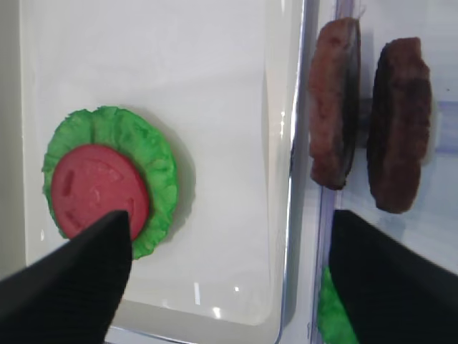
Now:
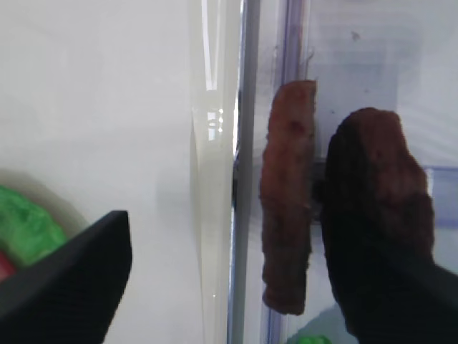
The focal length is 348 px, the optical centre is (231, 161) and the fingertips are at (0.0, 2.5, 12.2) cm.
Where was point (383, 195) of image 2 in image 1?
[393, 80]
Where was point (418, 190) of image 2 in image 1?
[419, 77]
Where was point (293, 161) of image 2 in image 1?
[330, 61]
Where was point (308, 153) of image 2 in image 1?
[342, 57]
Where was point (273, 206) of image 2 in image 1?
[315, 92]
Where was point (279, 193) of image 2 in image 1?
[319, 83]
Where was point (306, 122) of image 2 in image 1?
[342, 37]
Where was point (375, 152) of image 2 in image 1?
[393, 57]
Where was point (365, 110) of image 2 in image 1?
[396, 40]
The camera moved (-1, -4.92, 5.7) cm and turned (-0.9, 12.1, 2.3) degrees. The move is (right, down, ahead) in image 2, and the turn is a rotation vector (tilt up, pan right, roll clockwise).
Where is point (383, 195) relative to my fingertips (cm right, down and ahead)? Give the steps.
Same point in image 1: (393, 80)
Lens distortion: small
With the camera's turn undone = (393, 80) rotated by (0.9, -12.1, -2.3) degrees = (308, 75)
Shift in y = 75 - 195 = -120 px
Pixels from centre = 75 - 161 = -86 px
Depth = (focal length × move down - pixels from centre × move ahead) / shift = (348 × (-4.92) - (-86) × 5.7) / (-120) = (-1712.16 - (-490.2)) / (-120) = -1221.96 / (-120) = 10.2 cm
Right of the camera = (x - centre x) × depth / focal length = (383 - 231) × 10.2 / 348 = 4.5 cm
Down from the camera = (y - centre y) × depth / focal length = (195 - 161) × 10.2 / 348 = 1.0 cm
From the fingertips = (right, down, depth) - fingertips = (4.5, 1.0, 10.2) - (0.0, 2.5, 12.2) = (4.5, -1.5, -2.0) cm
Is that point where the fingertips would close? no
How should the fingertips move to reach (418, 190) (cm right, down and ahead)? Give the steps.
Same point in image 1: (419, 77)
Lens distortion: small
With the camera's turn undone = (419, 77) rotated by (0.9, -12.1, -2.3) degrees = (330, 73)
Shift in y = 73 - 190 = -117 px
Pixels from centre = 73 - 161 = -88 px
Depth = (focal length × move down - pixels from centre × move ahead) / shift = (348 × (-4.92) - (-88) × 5.7) / (-117) = (-1712.16 - (-501.6)) / (-117) = -1210.56 / (-117) = 10.3 cm
Right of the camera = (x - centre x) × depth / focal length = (418 - 231) × 10.3 / 348 = 5.5 cm
Down from the camera = (y - centre y) × depth / focal length = (190 - 161) × 10.3 / 348 = 0.9 cm
From the fingertips = (right, down, depth) - fingertips = (5.5, 0.9, 10.3) - (0.0, 2.5, 12.2) = (5.5, -1.6, -1.9) cm
Is that point where the fingertips would close? no
